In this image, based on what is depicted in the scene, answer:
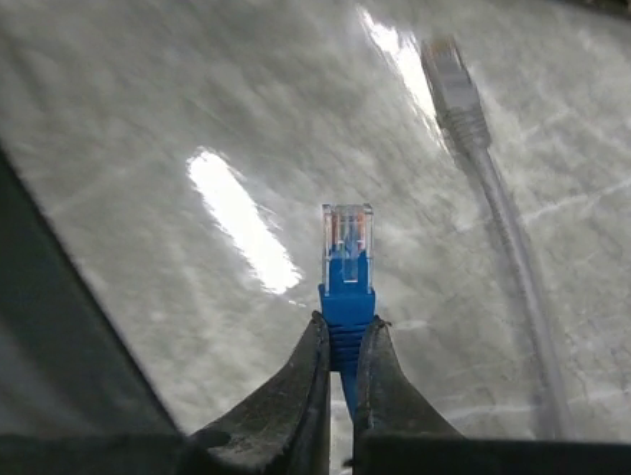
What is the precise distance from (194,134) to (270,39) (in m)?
0.046

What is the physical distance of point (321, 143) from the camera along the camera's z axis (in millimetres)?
214

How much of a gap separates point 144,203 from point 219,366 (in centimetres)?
6.9

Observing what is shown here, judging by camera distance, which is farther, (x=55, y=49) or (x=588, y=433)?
(x=55, y=49)

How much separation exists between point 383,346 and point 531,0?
5.93 inches

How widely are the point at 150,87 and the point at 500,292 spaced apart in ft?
0.505

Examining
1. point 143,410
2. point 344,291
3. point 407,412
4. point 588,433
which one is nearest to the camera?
point 407,412

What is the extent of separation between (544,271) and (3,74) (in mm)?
222

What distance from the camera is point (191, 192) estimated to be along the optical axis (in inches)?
8.75

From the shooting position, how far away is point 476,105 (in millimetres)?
205

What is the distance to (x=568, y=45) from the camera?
20.0 centimetres

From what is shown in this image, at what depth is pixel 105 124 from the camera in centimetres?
22.9

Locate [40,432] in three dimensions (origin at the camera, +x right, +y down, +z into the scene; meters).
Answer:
(-0.107, 0.076, 0.227)

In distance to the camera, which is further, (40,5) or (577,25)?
(40,5)

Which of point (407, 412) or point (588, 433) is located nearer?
point (407, 412)

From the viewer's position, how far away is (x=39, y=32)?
23.4 cm

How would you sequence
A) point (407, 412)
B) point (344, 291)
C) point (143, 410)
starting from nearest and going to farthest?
1. point (407, 412)
2. point (344, 291)
3. point (143, 410)

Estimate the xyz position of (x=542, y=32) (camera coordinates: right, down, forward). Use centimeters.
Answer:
(8.3, -7.4, 20.2)

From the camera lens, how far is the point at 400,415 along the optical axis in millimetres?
83

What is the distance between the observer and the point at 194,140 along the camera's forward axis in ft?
0.730

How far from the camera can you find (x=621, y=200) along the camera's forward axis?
7.69 inches

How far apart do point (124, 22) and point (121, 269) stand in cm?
9.5

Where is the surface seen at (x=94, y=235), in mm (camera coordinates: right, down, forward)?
(-86, -1, 229)
